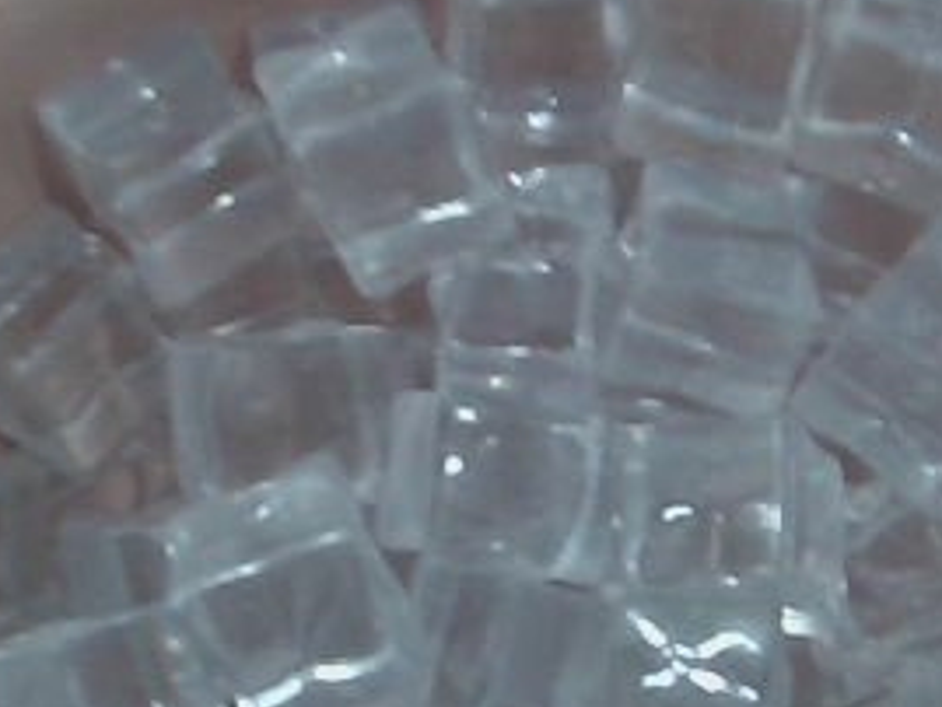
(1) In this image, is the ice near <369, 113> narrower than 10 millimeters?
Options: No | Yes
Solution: No
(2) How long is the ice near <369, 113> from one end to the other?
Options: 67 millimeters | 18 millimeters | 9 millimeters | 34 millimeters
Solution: 34 millimeters
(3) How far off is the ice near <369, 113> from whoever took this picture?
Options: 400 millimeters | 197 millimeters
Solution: 197 millimeters
